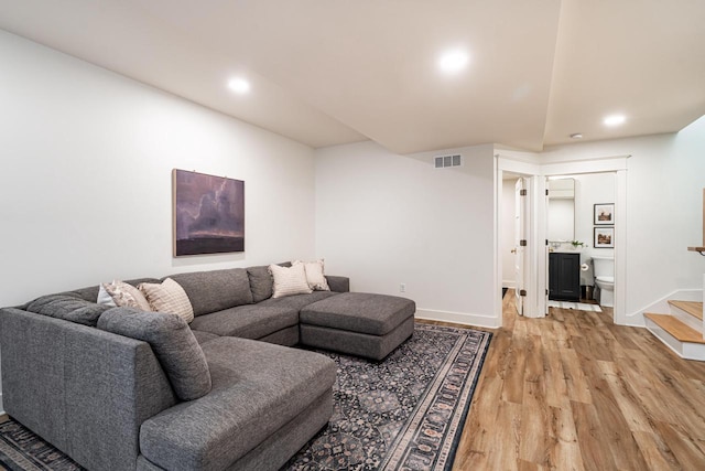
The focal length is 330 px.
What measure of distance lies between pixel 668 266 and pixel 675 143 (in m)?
1.51

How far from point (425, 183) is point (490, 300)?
67.7 inches

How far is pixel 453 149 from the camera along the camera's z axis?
4305 millimetres

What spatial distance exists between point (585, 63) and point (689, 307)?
10.6 ft

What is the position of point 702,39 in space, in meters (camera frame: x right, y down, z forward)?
(2.26, -1.27, 2.13)

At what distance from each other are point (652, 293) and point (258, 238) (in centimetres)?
504

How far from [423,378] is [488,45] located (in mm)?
2397

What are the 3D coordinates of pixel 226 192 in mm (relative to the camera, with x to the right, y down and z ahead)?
(-1433, -488, 3730)

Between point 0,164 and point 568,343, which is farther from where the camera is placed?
point 568,343

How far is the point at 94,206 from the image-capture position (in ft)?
8.63

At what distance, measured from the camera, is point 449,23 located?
1.73 m

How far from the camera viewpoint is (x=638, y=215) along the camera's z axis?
4188 millimetres

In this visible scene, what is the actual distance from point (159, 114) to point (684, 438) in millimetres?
4586

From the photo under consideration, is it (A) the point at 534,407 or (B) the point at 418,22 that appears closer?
(B) the point at 418,22

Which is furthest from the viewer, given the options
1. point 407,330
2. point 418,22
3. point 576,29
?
point 407,330

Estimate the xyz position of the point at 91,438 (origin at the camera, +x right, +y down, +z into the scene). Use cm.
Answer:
(-120, 94, 152)

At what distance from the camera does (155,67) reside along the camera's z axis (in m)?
2.68

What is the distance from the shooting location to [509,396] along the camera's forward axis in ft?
7.99

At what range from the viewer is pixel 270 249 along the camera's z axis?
4.39m

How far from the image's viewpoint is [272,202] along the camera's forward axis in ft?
14.6

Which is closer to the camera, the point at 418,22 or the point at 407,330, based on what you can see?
the point at 418,22

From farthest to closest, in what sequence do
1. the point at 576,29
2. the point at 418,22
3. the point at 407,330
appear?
the point at 407,330 → the point at 576,29 → the point at 418,22

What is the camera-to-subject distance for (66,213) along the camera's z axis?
8.11 ft
